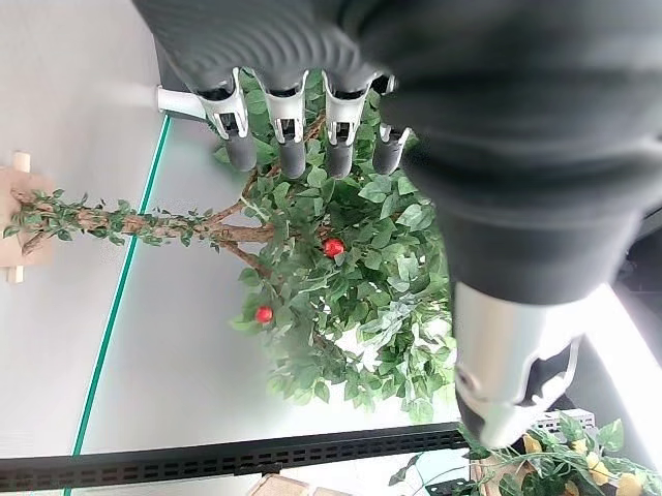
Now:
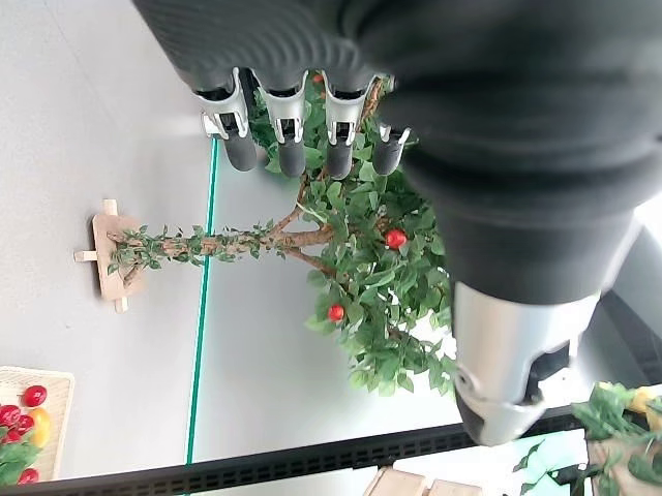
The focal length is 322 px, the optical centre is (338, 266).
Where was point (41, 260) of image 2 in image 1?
out of view
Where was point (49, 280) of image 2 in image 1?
out of view
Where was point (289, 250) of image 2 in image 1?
[224, 243]
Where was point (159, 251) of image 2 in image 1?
[72, 221]
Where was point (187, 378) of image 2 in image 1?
[86, 368]
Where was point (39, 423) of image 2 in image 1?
out of view
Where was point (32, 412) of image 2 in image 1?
out of view
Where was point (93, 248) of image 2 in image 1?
out of view
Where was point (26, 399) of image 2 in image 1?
out of view
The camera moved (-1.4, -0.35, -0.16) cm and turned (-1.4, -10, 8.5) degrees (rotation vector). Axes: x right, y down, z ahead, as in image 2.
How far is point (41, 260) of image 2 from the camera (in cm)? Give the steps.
Same point in image 1: out of view, so can't triangulate
Estimated depth ~ 48.1 cm
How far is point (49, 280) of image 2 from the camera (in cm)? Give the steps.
Same point in image 1: out of view, so can't triangulate
Estimated depth ~ 49.1 cm
